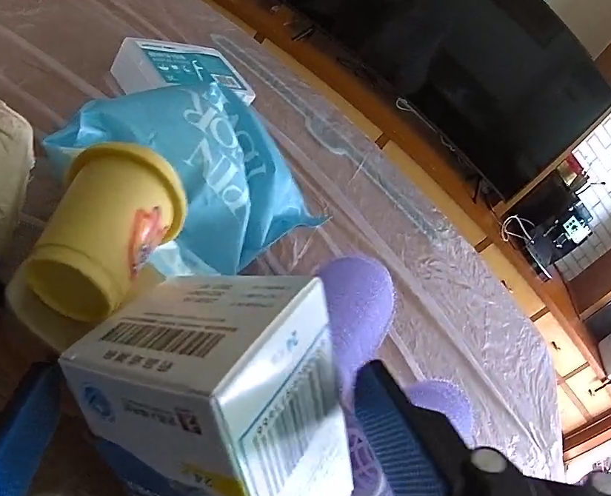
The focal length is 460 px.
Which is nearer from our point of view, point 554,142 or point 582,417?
point 554,142

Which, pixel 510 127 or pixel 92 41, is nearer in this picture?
pixel 92 41

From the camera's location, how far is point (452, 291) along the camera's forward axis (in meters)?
0.325

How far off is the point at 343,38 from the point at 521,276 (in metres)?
1.208

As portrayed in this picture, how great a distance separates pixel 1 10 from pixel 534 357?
48.6 centimetres

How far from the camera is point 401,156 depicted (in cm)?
167.1

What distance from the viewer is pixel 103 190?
98 mm

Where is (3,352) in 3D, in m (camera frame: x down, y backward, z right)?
(0.030, -0.106, -0.084)

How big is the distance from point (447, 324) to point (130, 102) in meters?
0.235

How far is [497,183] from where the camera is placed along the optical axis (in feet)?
5.924

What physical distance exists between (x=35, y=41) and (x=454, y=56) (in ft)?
5.582

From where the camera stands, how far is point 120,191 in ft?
0.327

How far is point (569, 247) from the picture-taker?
72.39 inches

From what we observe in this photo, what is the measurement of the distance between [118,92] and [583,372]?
2444mm

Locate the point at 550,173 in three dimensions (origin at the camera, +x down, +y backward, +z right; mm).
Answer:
(-328, -1827, 1118)

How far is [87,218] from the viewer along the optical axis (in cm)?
9.3

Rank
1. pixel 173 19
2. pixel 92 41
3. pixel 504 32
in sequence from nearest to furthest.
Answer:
pixel 92 41 → pixel 173 19 → pixel 504 32

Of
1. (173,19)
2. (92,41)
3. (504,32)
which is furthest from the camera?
(504,32)

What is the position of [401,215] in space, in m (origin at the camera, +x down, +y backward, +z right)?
(-0.024, -0.345, 0.074)

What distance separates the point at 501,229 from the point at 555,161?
0.377 m

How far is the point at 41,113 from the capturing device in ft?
0.556

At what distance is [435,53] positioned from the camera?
161.8 centimetres
